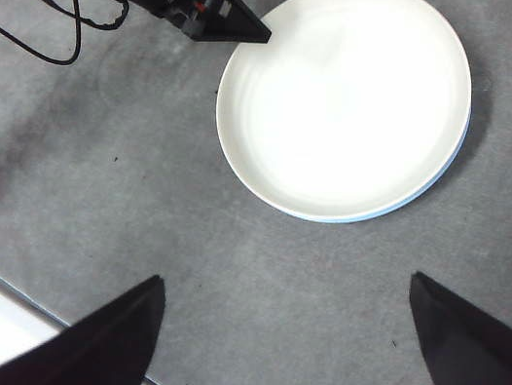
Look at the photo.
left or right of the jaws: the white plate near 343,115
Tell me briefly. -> Relative to the end effector, the white plate near 343,115 falls on the right.
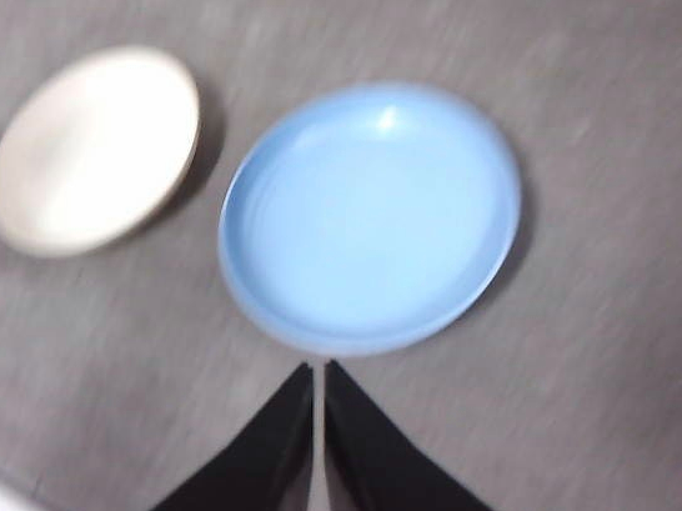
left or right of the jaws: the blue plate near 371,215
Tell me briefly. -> Relative to the end effector, the blue plate near 371,215 falls on the right.
